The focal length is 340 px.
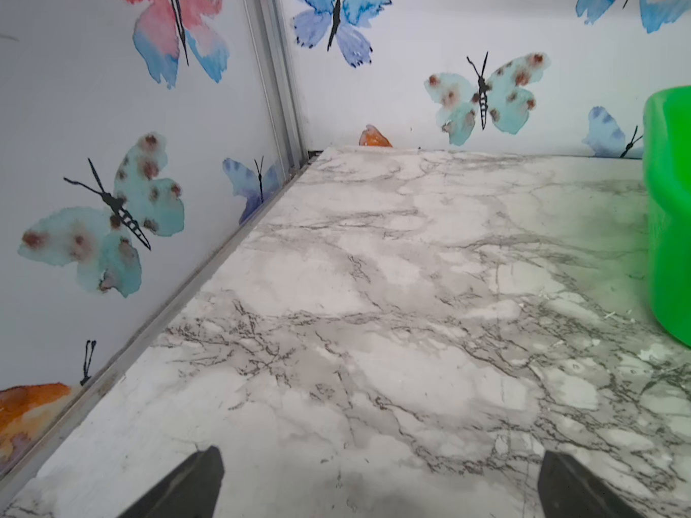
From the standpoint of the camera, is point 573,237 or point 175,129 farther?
point 175,129

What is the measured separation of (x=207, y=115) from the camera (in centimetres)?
42.2

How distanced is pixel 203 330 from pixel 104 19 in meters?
0.263

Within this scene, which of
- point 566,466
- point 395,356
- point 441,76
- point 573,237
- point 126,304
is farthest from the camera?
point 441,76

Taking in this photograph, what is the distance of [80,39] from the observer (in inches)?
11.97

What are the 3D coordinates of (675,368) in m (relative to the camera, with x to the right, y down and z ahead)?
(0.206, 0.064, 0.191)

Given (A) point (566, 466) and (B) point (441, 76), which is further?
(B) point (441, 76)

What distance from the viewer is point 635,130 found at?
40.5cm

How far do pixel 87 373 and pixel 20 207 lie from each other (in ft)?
0.443

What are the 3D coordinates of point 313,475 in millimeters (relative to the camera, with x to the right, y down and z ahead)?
(-16, 106, 177)

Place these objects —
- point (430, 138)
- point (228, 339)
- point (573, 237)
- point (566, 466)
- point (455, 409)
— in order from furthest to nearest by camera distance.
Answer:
point (430, 138), point (573, 237), point (228, 339), point (455, 409), point (566, 466)

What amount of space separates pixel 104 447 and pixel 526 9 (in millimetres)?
533

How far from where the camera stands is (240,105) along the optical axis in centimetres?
46.6

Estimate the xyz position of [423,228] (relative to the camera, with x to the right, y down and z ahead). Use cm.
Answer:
(7.9, -2.7, 33.2)

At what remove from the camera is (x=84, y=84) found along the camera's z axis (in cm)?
31.0

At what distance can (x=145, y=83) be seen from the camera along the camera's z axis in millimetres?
358

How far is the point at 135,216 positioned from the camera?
0.357 m

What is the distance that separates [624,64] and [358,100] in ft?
1.068

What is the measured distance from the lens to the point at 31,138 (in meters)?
0.284

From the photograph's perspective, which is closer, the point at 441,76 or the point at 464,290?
the point at 464,290

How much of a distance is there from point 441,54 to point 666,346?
0.380 m

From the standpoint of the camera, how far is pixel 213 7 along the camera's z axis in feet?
1.365

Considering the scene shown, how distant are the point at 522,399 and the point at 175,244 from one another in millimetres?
368
